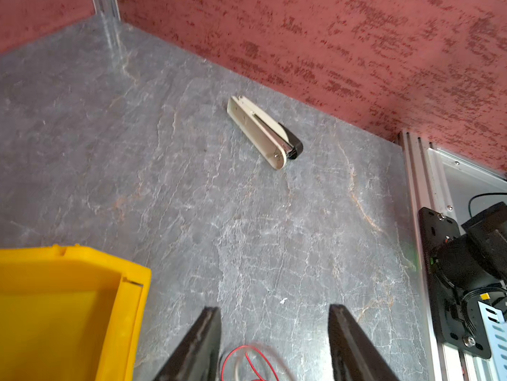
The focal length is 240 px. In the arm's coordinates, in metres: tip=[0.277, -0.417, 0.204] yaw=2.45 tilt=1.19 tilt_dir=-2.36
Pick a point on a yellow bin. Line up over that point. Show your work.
Yellow bin: at (46, 261)
Going straight down, the gripper lands at: (227, 366)
Gap right in the image ~ -0.147 m
Gap up in the image ~ 0.049 m
Image right, in the arm's axes = (cos(yaw), sin(yaw)) = (cos(2.45), sin(2.45)) = (-0.770, 0.638)
Image up, in the arm's axes = (-sin(yaw), cos(yaw)) = (-0.638, -0.770)
Move = gap right * image right + gap up * image up = -0.147 * (-0.770, 0.638) + 0.049 * (-0.638, -0.770) = (0.082, -0.132) m
New position = tip + move = (0.277, -0.417) + (0.082, -0.132) = (0.359, -0.549) m
Distance to move = sqrt(0.082**2 + (-0.132)**2) = 0.155 m
Lined up already (within 0.02 m)? 0.155 >= 0.02, so no
